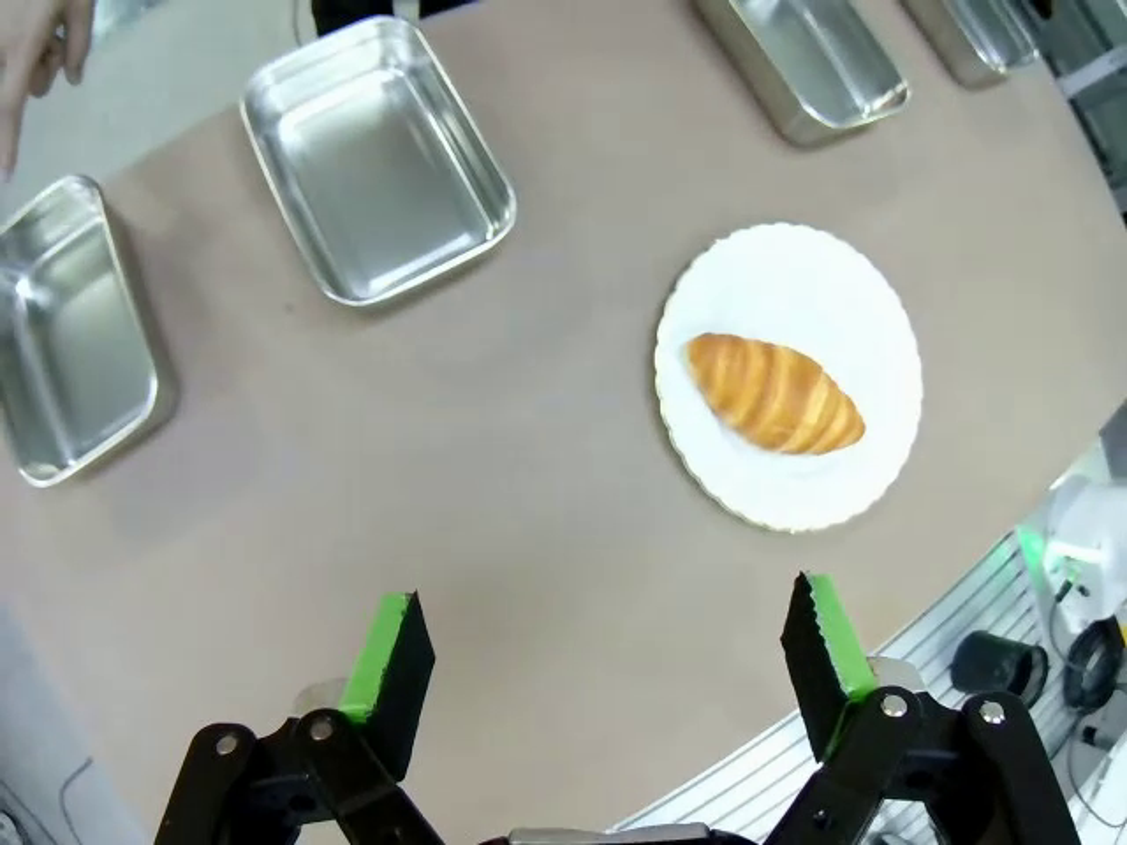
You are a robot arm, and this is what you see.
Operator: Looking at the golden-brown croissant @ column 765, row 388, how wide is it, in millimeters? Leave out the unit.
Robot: 67
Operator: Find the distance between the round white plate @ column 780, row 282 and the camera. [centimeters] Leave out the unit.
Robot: 43.8
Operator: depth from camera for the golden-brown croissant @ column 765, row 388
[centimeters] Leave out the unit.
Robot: 39.9
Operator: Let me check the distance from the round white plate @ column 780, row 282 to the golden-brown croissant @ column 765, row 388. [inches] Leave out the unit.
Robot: 3.7
